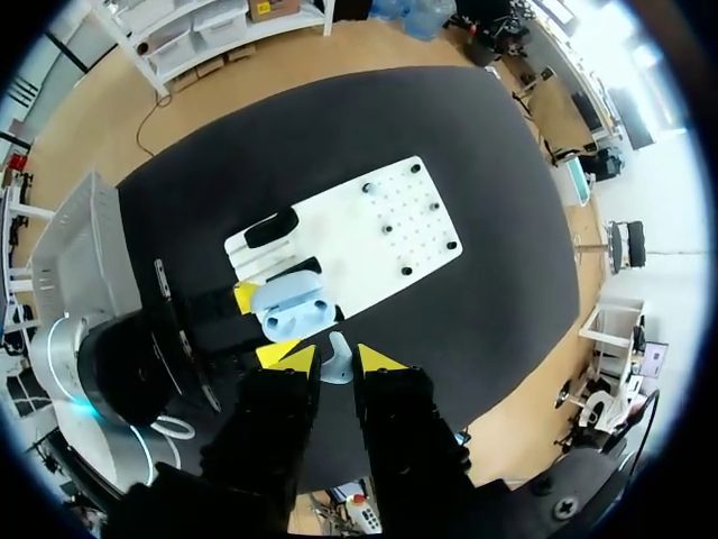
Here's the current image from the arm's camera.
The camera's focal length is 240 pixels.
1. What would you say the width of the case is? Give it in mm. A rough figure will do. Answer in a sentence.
My estimate is 48 millimetres.
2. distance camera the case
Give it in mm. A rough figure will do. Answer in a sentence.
The camera is 149 millimetres from the case.
